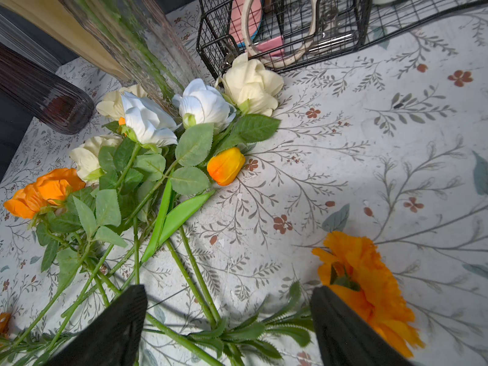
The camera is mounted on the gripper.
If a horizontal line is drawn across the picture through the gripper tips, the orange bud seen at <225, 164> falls above it.
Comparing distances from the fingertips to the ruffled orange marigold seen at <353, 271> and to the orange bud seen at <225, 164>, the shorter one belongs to the ruffled orange marigold.
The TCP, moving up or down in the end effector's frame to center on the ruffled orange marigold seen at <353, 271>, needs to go 0.031 m down.
